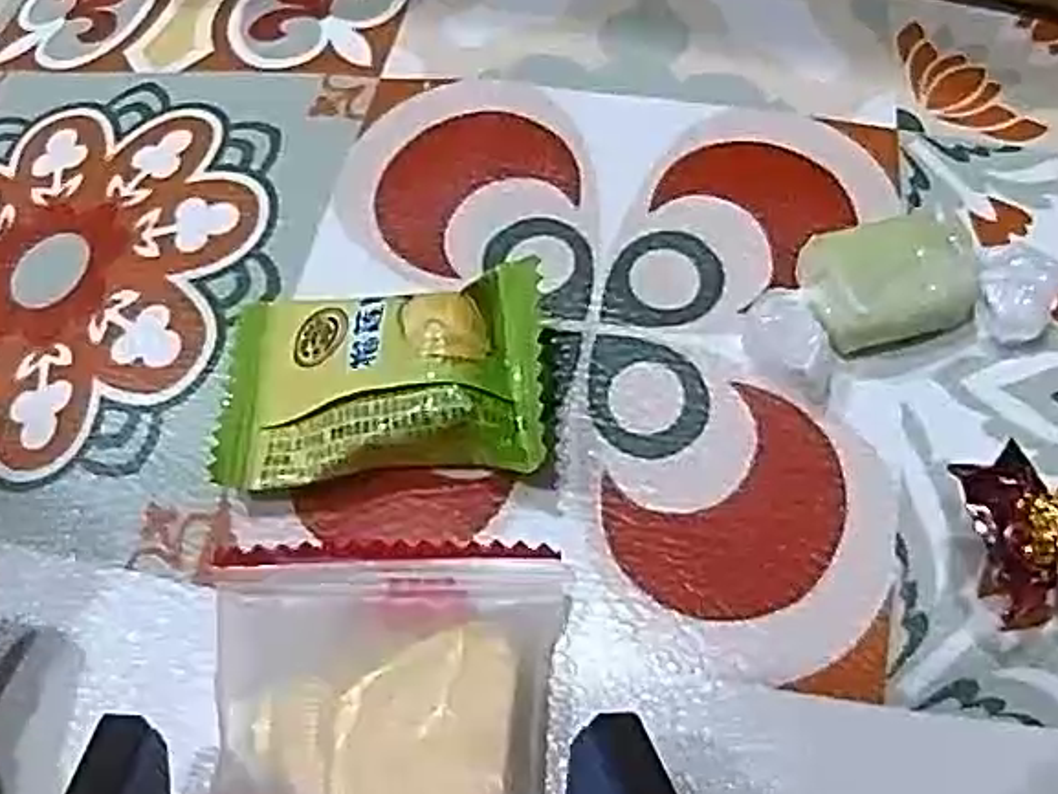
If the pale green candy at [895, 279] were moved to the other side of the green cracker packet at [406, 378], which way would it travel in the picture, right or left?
left
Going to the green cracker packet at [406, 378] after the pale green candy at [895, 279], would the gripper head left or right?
left
